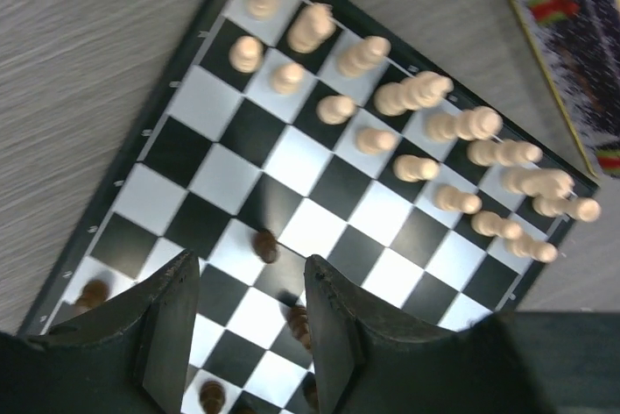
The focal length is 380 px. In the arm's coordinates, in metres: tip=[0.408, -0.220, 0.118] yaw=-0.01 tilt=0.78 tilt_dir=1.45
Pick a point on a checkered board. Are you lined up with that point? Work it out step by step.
Checkered board: at (232, 167)
Where the gripper would land if lowered vertically: (237, 229)
Gap right in the picture ≈ -0.003 m
Gap up in the picture ≈ 0.037 m
Picture right, in the arm's axes = (cos(yaw), sin(yaw)) = (cos(-0.01), sin(-0.01)) = (1.000, -0.010)
Picture up, in the arm's axes = (-sin(yaw), cos(yaw)) = (0.010, 1.000)
Move = gap right × picture right + gap up × picture up = -0.003 × (1.000, -0.010) + 0.037 × (0.010, 1.000) = (-0.003, 0.037) m
Goal = tip + move = (0.408, -0.220) + (-0.003, 0.037) = (0.405, -0.183) m
Length of the move = √((-0.003)² + 0.037²) = 0.037 m
Lined up (within 0.02 m)? 0.037 ≥ 0.02, so no
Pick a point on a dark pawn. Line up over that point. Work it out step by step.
Dark pawn: at (211, 390)
Where the gripper would land if lowered vertically: (237, 229)
Gap right in the picture ≈ -0.017 m
Gap up in the picture ≈ -0.101 m
Picture right, in the arm's axes = (cos(yaw), sin(yaw)) = (cos(-0.01), sin(-0.01)) = (1.000, -0.010)
Picture up, in the arm's axes = (-sin(yaw), cos(yaw)) = (0.010, 1.000)
Move = gap right × picture right + gap up × picture up = -0.017 × (1.000, -0.010) + (-0.101) × (0.010, 1.000) = (-0.018, -0.101) m
Goal = tip + move = (0.408, -0.220) + (-0.018, -0.101) = (0.390, -0.321) m
Length of the move = √((-0.018)² + (-0.101)²) = 0.103 m
Lined up before moving (within 0.02 m)? 0.103 ≥ 0.02, so no
